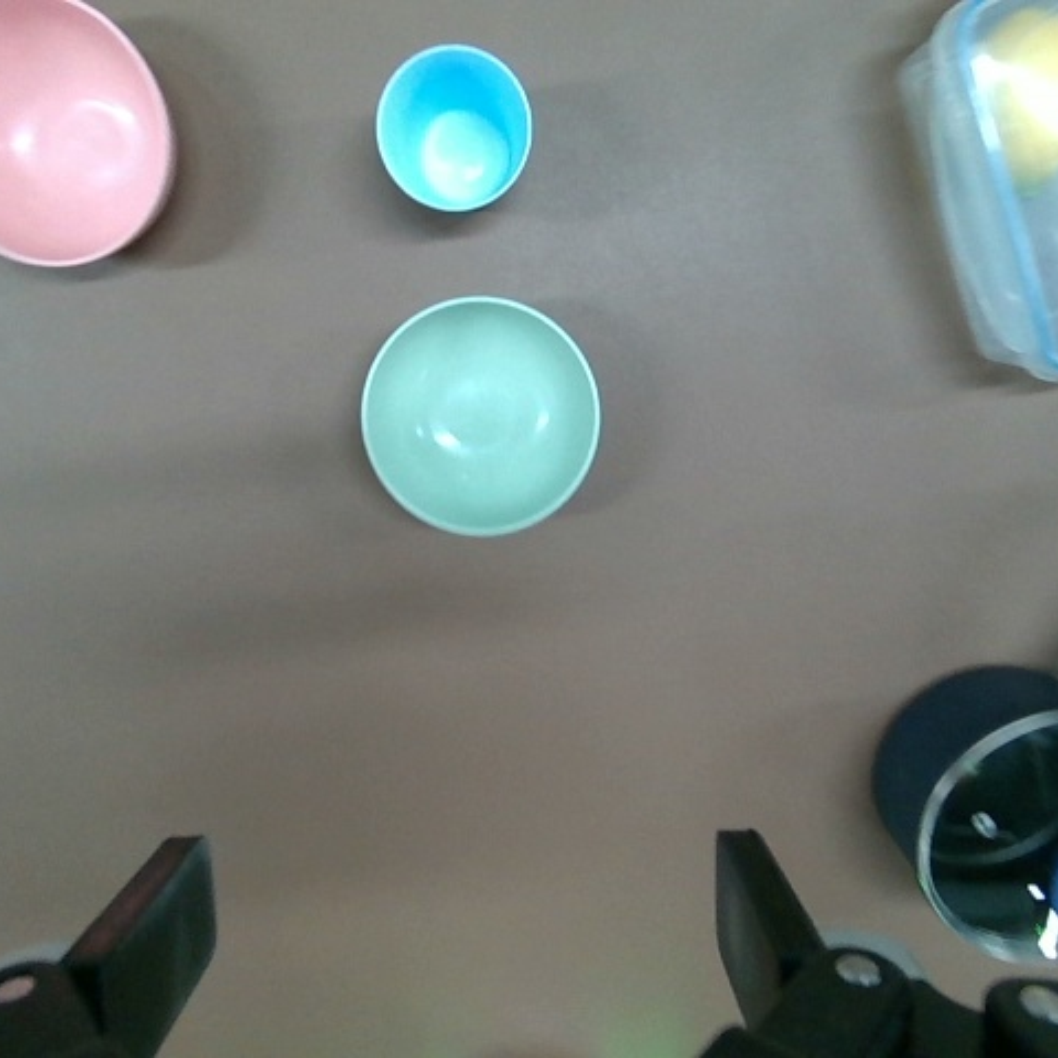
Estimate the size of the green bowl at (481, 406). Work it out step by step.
Actual size: about 13.6 cm
Edge pixels: (480, 298), (480, 534)
Size in pixels = 534 - 298 = 236 px
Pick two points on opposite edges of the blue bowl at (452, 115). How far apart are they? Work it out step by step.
Actual size: about 9.2 cm
Edge pixels: (454, 45), (454, 210)
Size in pixels = 210 - 45 = 165 px
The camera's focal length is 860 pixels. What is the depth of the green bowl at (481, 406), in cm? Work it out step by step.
Distance from the camera = focal length * actual size / size in pixels = 860 * 13.6 / 236 = 49.6 cm
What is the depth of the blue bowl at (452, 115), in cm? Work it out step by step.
Distance from the camera = focal length * actual size / size in pixels = 860 * 9.2 / 165 = 48.0 cm
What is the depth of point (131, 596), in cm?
56.6
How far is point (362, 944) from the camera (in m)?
0.633
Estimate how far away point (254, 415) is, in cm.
53.6
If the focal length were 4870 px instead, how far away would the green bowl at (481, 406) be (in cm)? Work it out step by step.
Distance from the camera = focal length * actual size / size in pixels = 4870 * 13.6 / 236 = 280.6 cm
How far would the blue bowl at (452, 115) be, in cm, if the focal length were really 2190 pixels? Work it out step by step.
Distance from the camera = focal length * actual size / size in pixels = 2190 * 9.2 / 165 = 122.1 cm
